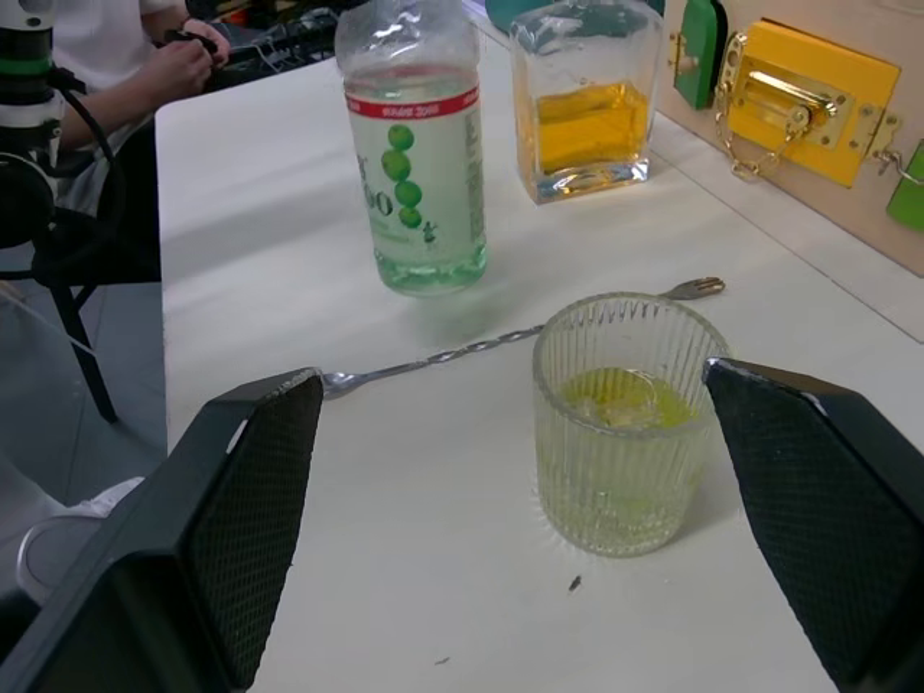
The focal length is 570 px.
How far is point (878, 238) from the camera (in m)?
0.344
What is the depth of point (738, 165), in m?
0.420
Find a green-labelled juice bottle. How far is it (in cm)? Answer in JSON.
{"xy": [406, 54], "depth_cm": 25.8}
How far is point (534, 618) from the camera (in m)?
0.231
